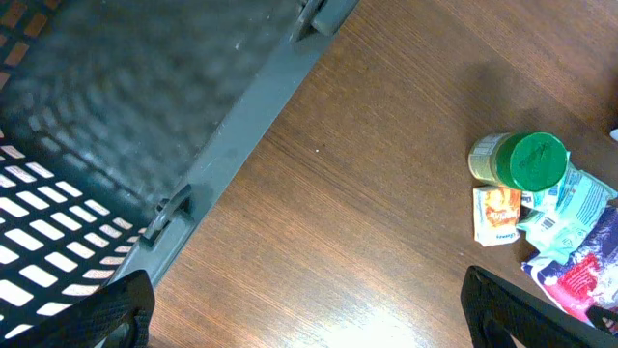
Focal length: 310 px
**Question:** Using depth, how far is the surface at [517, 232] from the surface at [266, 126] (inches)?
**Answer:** 16.1in

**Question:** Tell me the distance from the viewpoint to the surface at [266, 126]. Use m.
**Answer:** 0.132m

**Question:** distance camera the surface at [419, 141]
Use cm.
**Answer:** 41.5cm

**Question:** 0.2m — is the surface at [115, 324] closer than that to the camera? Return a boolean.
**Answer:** true

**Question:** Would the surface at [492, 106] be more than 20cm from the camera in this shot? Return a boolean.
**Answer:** true

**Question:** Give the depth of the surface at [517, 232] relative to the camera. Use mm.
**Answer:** 406mm

